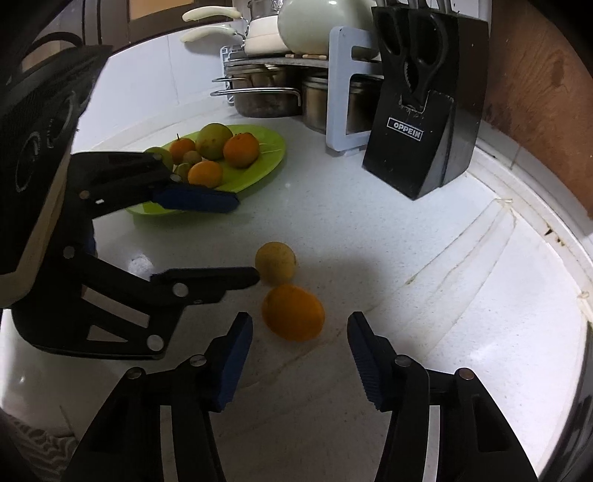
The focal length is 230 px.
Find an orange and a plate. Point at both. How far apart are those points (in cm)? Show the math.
Orange: pixel (293, 313), depth ≈ 11.9 cm
Plate: pixel (272, 146), depth ≈ 26.1 cm
Difference in the image plane ≈ 16.9 cm
Depth difference = 26.1 - 11.9 = 14.2 cm
Total distance = √(difference in the image plane² + depth difference²) = √(16.9² + 14.2²) = 22.1 cm
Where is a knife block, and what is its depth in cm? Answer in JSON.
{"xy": [418, 149], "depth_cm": 18.5}
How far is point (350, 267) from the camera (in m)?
0.17
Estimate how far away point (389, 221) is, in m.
0.20
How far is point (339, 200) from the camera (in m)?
0.22
